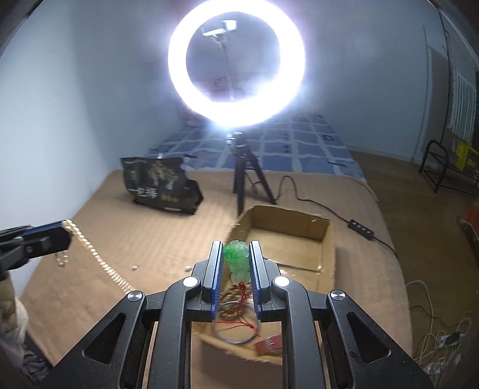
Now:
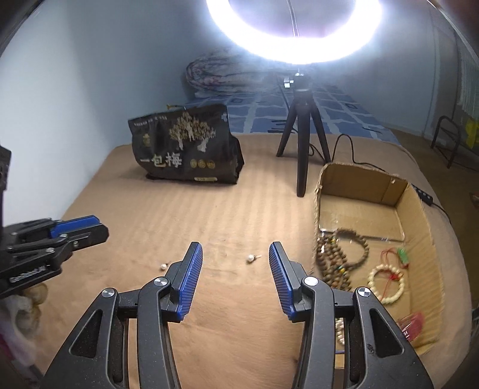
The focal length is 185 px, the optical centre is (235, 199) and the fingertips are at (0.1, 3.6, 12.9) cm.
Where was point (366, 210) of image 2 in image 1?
[288, 243]
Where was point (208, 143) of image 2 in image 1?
[173, 184]
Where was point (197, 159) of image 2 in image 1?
[166, 194]
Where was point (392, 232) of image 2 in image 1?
[308, 262]
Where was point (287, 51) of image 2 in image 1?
[225, 114]
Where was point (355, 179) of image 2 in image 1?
[279, 217]
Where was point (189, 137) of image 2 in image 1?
[161, 178]
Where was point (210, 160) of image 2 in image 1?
[174, 196]
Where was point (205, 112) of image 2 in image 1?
[171, 162]
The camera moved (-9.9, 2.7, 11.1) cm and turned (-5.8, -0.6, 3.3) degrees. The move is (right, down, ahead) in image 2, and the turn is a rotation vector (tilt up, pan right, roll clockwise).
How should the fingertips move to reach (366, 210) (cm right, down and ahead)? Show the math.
Same point in image 1: (288, 243)
Lens distortion: too large to triangulate
Depth by eye ≈ 24.4 cm
Right of the camera ≈ 21.1 cm
Down from the camera ≈ 1.9 cm
Offset = (right, down, depth) - fingertips = (21.1, 1.9, 24.4) - (0.1, 3.6, 12.9) = (21.0, -1.7, 11.5) cm
Between the fingers? no
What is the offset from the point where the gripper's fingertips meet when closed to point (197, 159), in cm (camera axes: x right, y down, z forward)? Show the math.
Same point in image 1: (166, 194)
Lens distortion: too large to triangulate
Depth by eye ≈ 32.7 cm
Right of the camera ≈ -7.1 cm
Down from the camera ≈ -7.3 cm
Offset = (right, down, depth) - fingertips = (-7.1, -7.3, 32.7) - (0.1, 3.6, 12.9) = (-7.2, -10.9, 19.8) cm
Between the fingers? no
